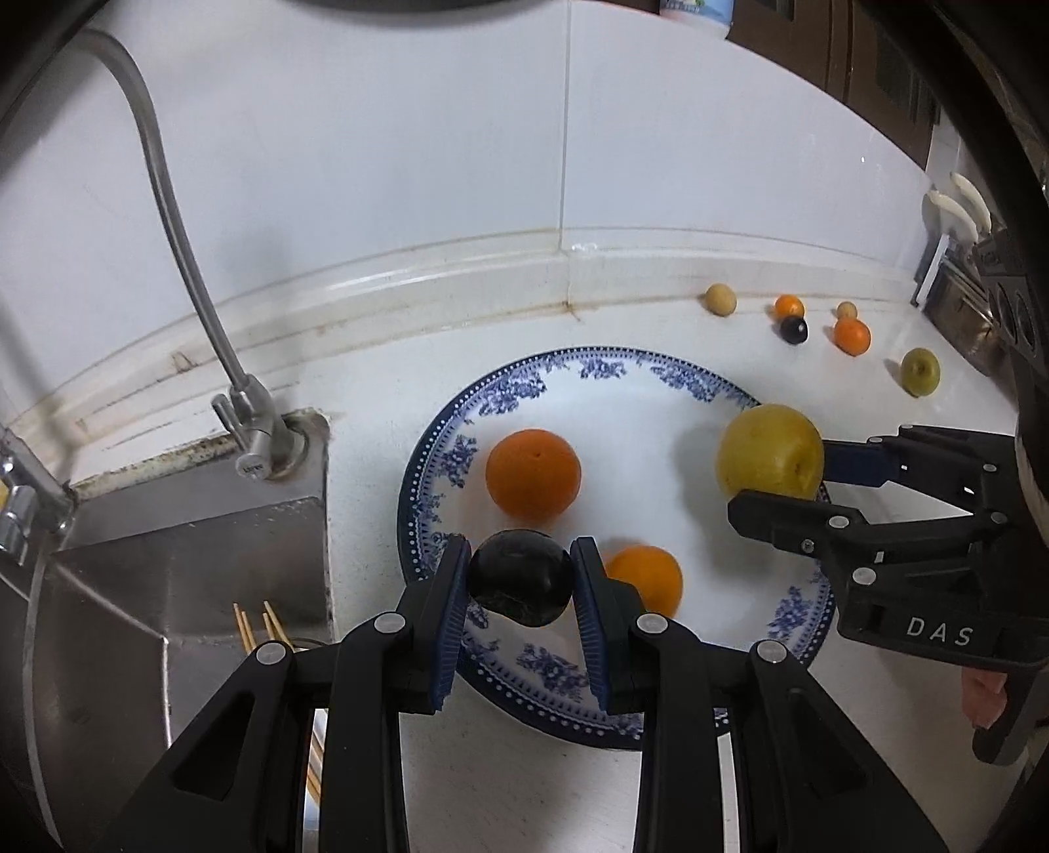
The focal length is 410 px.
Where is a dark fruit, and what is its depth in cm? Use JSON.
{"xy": [522, 579], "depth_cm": 10.6}
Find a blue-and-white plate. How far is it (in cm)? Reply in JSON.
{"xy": [642, 418], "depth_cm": 21.7}
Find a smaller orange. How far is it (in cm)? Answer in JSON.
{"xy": [850, 332], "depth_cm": 27.5}
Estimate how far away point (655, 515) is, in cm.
17.9
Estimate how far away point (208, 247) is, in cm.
18.5
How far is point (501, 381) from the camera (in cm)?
22.5
